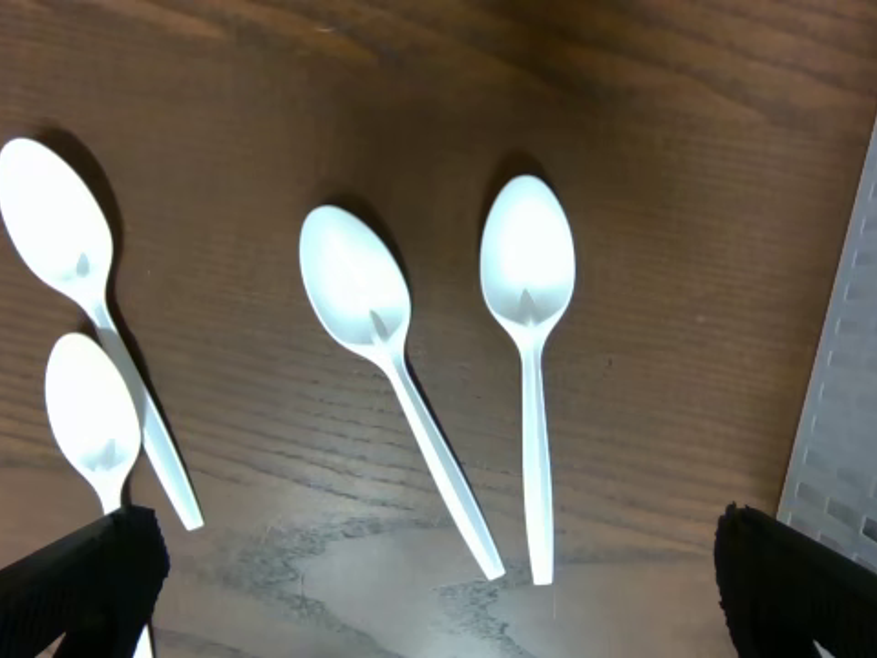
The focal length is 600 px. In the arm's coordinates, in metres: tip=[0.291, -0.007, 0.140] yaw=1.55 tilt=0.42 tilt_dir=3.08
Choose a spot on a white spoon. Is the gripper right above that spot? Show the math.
White spoon: at (88, 399)
Spot straight below the gripper: (423, 401)
Offset right in the image ≈ -0.134 m
Offset up in the image ≈ -0.001 m
Image right, in the arm's axes = (cos(yaw), sin(yaw)) = (cos(1.55), sin(1.55)) = (0.021, 1.000)
Image up, in the arm's axes = (-sin(yaw), cos(yaw)) = (-1.000, 0.021)
Move = offset right · image right + offset up · image up = -0.134 · (0.021, 1.000) + (-0.001) · (-1.000, 0.021) = (-0.002, -0.134) m
New position = tip + move = (0.291, -0.007) + (-0.002, -0.134) = (0.289, -0.141) m
Length of the move = √((-0.002)² + (-0.134)²) = 0.134 m
Lined up (within 0.02 m)? 0.134 ≥ 0.02, so no
